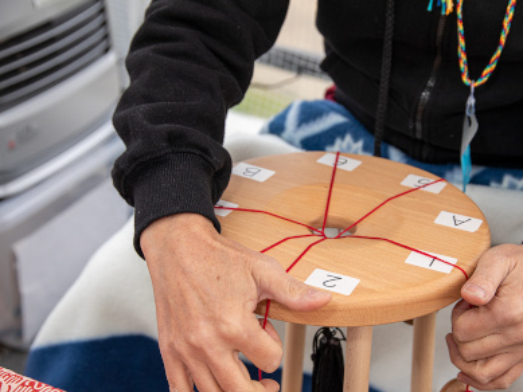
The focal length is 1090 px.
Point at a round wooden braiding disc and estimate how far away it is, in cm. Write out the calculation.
Location: (355, 254)
Opposite edges: (223, 195), (473, 265)
Span in pixels = √((473 − 223)² + (265 − 195)²) = 260 px
True span ≈ 22.6 cm
Depth = focal length × true span ÷ span in pixels = 1090 × 22.6 ÷ 260 = 94.7 cm
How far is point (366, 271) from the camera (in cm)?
88.0
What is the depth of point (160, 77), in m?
1.01
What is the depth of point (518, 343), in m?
0.92
